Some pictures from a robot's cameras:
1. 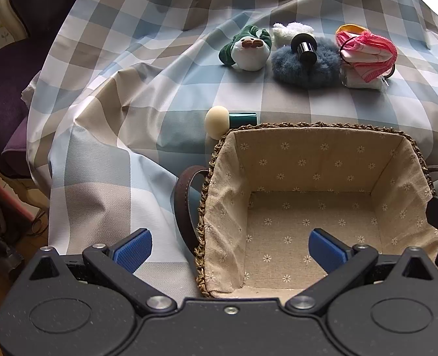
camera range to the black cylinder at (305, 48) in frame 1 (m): 0.27
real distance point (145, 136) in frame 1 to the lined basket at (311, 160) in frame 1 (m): 0.21
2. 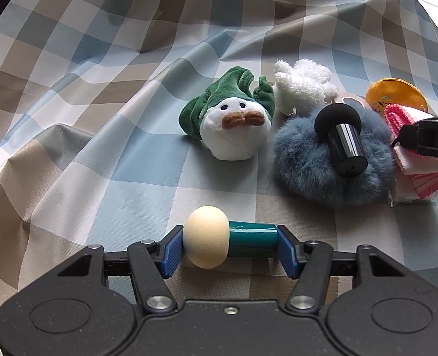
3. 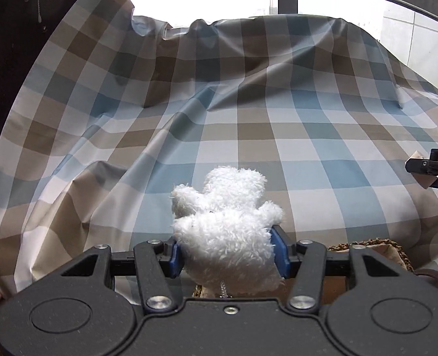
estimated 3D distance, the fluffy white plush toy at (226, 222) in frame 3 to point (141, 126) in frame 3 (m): 0.41
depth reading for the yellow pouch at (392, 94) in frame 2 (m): 0.19
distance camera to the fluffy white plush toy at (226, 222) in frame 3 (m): 0.12
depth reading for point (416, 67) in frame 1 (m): 0.33
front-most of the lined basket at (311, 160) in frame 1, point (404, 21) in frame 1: lined basket at (311, 160) in frame 1
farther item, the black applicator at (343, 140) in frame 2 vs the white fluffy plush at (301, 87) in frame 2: white fluffy plush
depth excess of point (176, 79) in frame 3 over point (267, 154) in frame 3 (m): 0.20
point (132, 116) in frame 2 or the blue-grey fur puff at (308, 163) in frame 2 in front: blue-grey fur puff at (308, 163) in frame 2
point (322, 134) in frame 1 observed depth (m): 0.24
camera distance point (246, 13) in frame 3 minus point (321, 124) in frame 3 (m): 0.28
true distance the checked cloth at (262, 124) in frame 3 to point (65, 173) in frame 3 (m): 0.35
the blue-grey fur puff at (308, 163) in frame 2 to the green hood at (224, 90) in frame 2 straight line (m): 0.09
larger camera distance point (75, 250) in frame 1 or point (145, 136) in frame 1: point (145, 136) in frame 1
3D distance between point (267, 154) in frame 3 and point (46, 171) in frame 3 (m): 0.40
